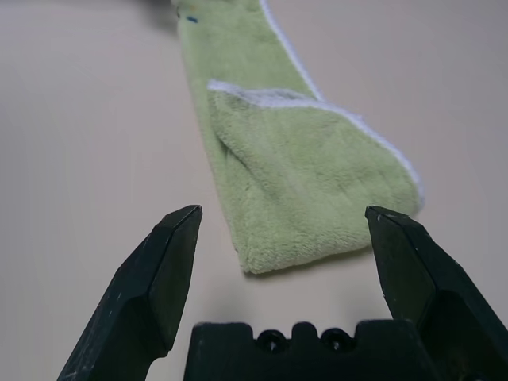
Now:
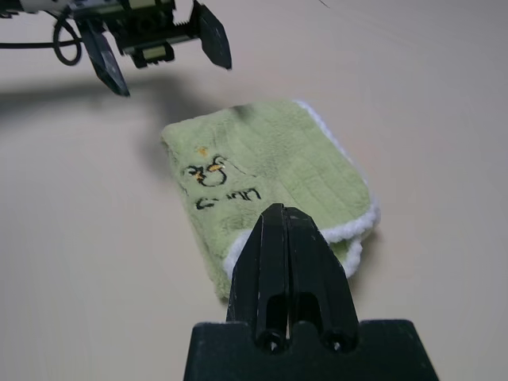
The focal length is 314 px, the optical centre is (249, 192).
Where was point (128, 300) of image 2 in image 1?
[117, 228]
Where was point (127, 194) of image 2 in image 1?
[117, 126]
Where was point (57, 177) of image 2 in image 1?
[41, 102]
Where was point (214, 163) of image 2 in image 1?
moved
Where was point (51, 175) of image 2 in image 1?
[35, 99]
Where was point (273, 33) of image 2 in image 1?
out of view
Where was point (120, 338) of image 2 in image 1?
[109, 263]
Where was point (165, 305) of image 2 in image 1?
hidden
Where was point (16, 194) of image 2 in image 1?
out of view
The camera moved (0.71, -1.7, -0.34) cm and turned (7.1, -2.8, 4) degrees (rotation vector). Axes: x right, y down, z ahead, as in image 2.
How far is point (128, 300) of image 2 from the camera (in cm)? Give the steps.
In image 1: (117, 228)
Lens distortion: small
Corrected for the turn = (117, 228) rotated by (-7.1, 2.8, -4) degrees = (136, 276)
Disparity in y = 276 - 300 = -24 px
Pixels from centre = 276 - 192 = 84 px
Depth = (focal length × move down - pixels from centre × move ahead) / disparity = (314 × (-1.7) - 84 × (-0.34)) / (-24) = (-533.8 - (-28.56)) / (-24) = -505.24 / (-24) = 21.1 cm
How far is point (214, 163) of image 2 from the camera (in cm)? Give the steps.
In image 1: it moved, so can't triangulate
Estimated depth ≈ 24.2 cm
